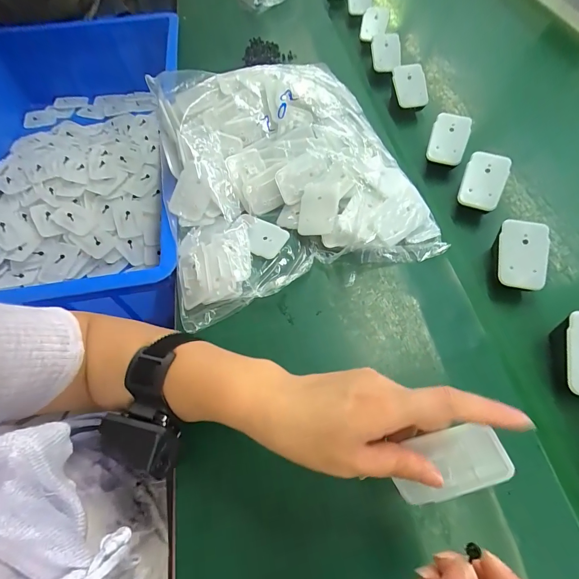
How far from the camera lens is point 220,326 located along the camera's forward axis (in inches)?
13.42

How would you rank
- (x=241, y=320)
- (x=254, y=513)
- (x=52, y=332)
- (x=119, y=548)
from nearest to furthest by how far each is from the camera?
(x=119, y=548) < (x=52, y=332) < (x=254, y=513) < (x=241, y=320)

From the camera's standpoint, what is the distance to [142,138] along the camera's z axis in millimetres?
610

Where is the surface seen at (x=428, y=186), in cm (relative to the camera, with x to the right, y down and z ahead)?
(17.5, -13.0, 42.1)

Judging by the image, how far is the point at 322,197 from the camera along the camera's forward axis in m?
0.370

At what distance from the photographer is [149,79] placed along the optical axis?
0.426 metres

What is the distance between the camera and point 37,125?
0.658 m

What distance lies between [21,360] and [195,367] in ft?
0.361

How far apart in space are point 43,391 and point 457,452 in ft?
0.917

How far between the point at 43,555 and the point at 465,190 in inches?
17.78

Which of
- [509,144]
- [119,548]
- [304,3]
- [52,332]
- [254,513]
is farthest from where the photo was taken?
[509,144]

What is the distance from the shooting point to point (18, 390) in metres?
0.219

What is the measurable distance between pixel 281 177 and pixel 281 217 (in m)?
0.045

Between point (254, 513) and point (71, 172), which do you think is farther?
point (71, 172)

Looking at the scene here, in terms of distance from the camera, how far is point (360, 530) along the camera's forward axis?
260 millimetres

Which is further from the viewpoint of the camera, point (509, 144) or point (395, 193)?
point (509, 144)

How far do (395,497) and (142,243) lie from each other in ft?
1.581

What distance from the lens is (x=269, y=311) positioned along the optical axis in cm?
34.4

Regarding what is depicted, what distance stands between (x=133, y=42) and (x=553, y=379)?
77.8 cm

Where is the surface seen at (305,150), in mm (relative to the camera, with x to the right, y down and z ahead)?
(17, -155, 373)

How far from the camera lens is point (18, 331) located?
0.728 feet

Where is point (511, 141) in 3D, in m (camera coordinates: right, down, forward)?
(0.494, -0.330, 0.743)

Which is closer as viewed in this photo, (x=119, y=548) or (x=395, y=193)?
(x=119, y=548)
